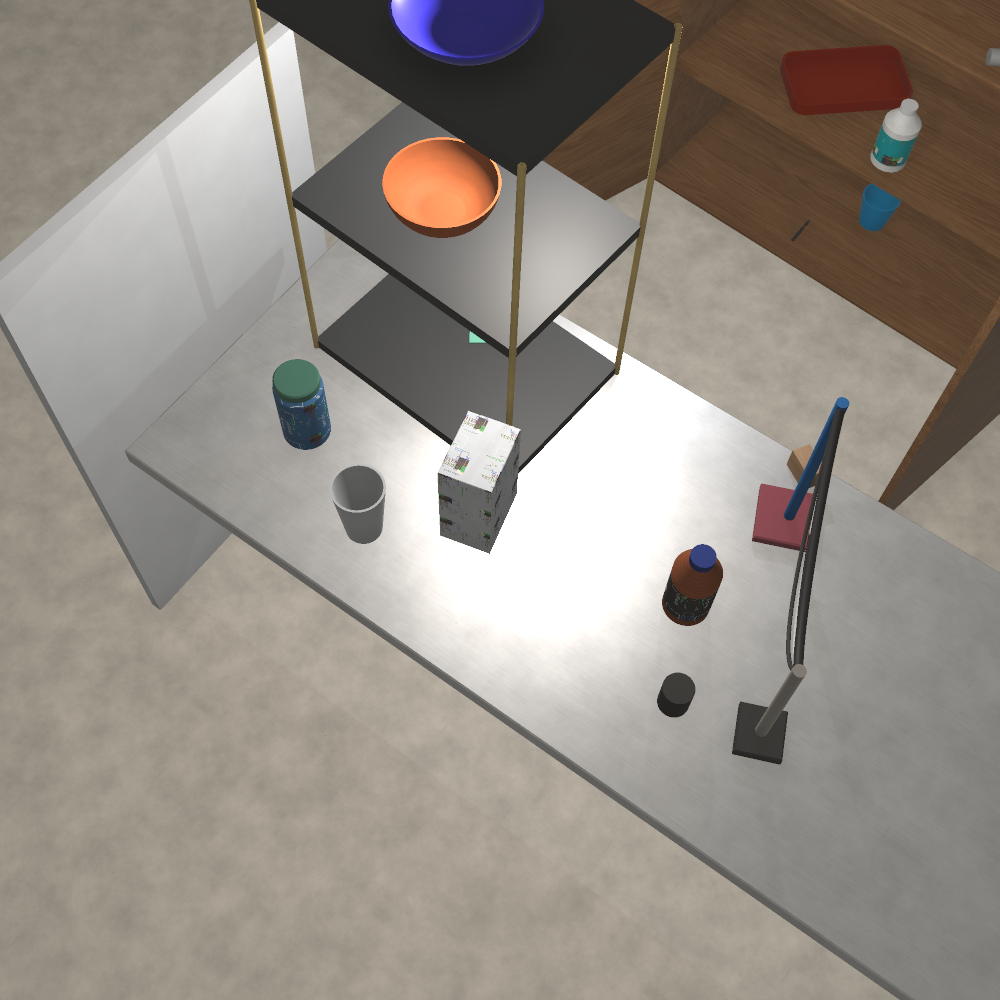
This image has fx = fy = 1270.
> For my depth test, please say which of the spot at <684, 149> and the bottle seen at <692, 585> is the farther object.
the spot at <684, 149>
> Depth-wise, the cup seen at <359, 495> or the bowl seen at <466, 27>: which comes first?
the bowl
> How far from the camera would you say the jar seen at <301, 404> is?
around 1.57 meters
> Measure the straight-line distance from the jar seen at <301, 404> to the bottle seen at <692, 585>.
around 0.52 meters
